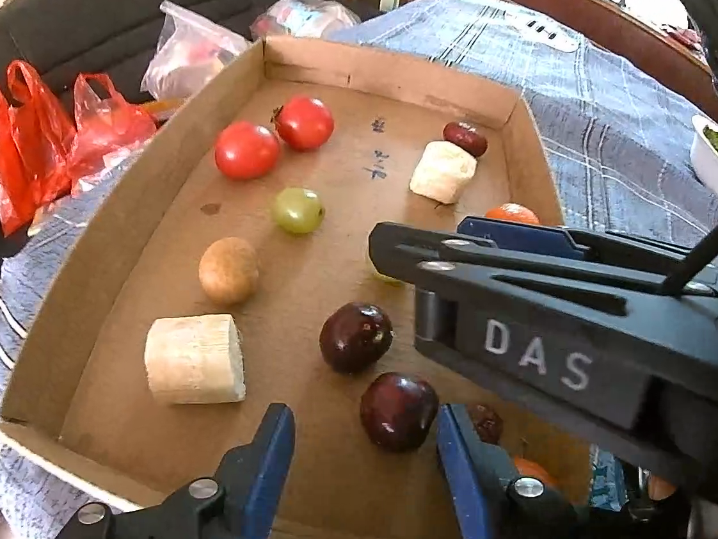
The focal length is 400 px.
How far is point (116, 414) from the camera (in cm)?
13.2
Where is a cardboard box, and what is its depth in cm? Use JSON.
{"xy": [80, 411], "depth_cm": 12.8}
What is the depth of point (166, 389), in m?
0.122
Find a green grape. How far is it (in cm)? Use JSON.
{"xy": [297, 209], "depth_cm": 17.5}
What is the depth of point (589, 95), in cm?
36.5
